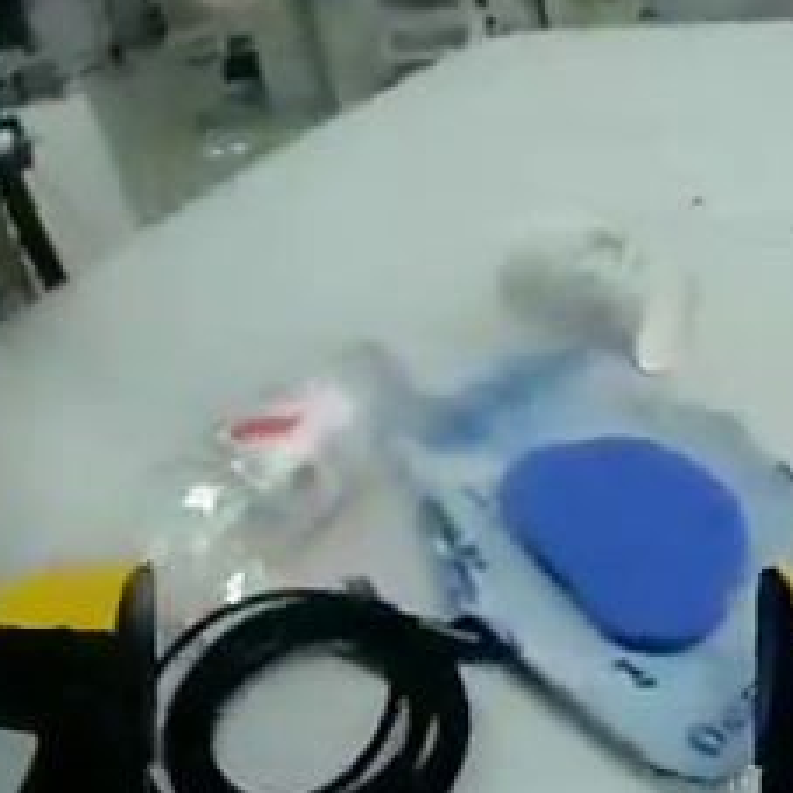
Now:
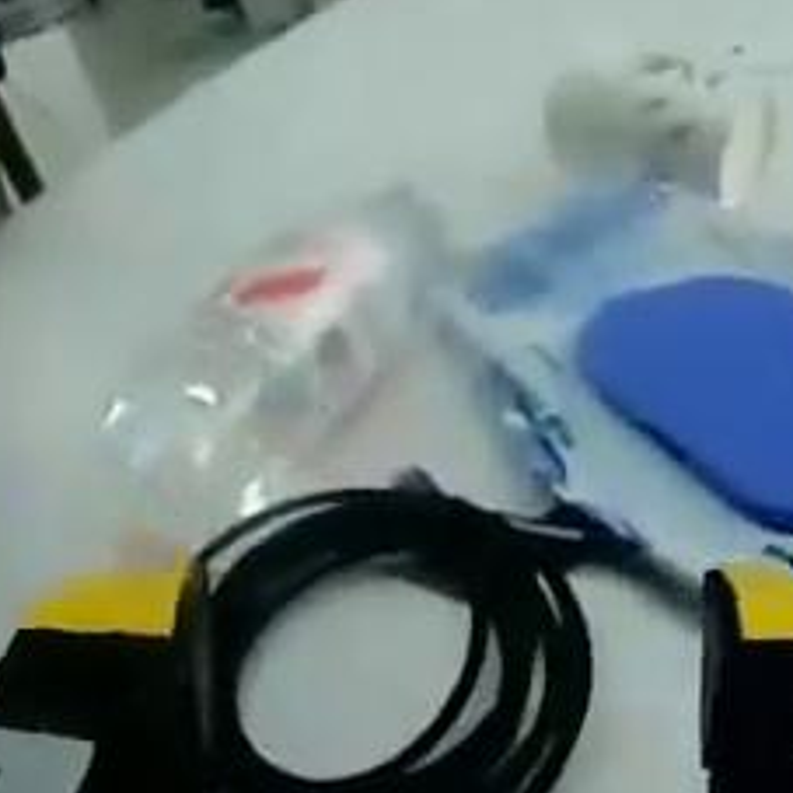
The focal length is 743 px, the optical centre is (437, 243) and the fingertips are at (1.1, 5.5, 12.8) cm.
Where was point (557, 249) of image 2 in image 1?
[498, 401]
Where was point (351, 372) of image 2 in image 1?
[319, 495]
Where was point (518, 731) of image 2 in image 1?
[413, 771]
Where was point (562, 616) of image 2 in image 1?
[456, 696]
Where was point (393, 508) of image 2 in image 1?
[340, 607]
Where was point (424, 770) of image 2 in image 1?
out of view
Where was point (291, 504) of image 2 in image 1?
[262, 597]
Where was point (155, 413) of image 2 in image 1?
[159, 513]
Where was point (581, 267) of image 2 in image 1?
[515, 418]
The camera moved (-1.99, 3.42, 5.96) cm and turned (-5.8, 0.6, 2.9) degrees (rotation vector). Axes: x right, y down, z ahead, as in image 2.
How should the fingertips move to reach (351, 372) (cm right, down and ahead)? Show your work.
Match in image 1: (319, 495)
Lens distortion: too large to triangulate
Depth by eye ≈ 24.2 cm
Right of the camera = (x − centre x) × depth / focal length = (351 − 437) × 24.2 / 743 = -2.8 cm
Down from the camera = (y − centre y) × depth / focal length = (372 − 243) × 24.2 / 743 = 4.2 cm
From the fingertips = (right, down, depth) − fingertips = (-2.8, 4.2, 24.2) − (1.1, 5.5, 12.8) = (-3.9, -1.3, 11.4) cm
Would the fingertips close on that exact spot? no
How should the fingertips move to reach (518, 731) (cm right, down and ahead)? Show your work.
Match in image 1: (413, 771)
Lens distortion: too large to triangulate
Depth by eye ≈ 13.6 cm
Right of the camera ≈ 1.8 cm
Down from the camera ≈ 10.7 cm
From the fingertips = (right, down, depth) − fingertips = (1.8, 10.7, 13.6) − (1.1, 5.5, 12.8) = (0.7, 5.2, 0.8) cm
Would the fingertips close on that exact spot? no
